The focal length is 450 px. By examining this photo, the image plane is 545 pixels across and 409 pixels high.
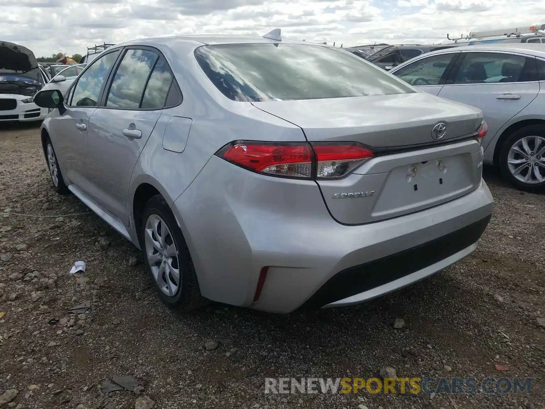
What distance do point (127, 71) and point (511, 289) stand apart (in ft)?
9.60

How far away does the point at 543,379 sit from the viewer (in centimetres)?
211

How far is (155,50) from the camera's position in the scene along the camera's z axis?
2.84m

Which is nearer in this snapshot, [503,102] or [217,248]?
[217,248]

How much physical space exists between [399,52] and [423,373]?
1457 centimetres

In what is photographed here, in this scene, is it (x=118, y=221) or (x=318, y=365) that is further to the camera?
(x=118, y=221)

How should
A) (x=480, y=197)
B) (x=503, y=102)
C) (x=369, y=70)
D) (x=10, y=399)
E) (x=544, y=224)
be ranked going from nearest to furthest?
(x=10, y=399) < (x=480, y=197) < (x=369, y=70) < (x=544, y=224) < (x=503, y=102)

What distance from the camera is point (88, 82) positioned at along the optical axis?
149 inches

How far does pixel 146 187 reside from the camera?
8.55 ft

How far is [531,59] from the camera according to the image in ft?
15.8

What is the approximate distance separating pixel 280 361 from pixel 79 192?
257cm

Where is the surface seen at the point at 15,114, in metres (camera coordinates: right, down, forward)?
(-5.55, -1.94, 9.80)

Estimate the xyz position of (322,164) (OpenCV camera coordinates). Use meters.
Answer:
(0.21, -0.17, 1.88)

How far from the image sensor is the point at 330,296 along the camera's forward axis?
2.00 meters

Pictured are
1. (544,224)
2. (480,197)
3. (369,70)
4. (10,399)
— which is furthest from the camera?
(544,224)

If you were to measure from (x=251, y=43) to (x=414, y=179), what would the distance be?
1.40 metres

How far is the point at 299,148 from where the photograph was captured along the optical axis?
1.87 metres

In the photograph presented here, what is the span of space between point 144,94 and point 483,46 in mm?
4328

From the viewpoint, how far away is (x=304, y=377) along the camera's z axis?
2.17 m

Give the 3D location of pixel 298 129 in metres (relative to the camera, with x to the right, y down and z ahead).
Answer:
(0.11, -0.31, 1.88)

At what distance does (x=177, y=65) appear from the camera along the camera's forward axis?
8.41ft

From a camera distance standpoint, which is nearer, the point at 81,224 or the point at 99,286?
the point at 99,286

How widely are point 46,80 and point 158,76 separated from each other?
34.5ft
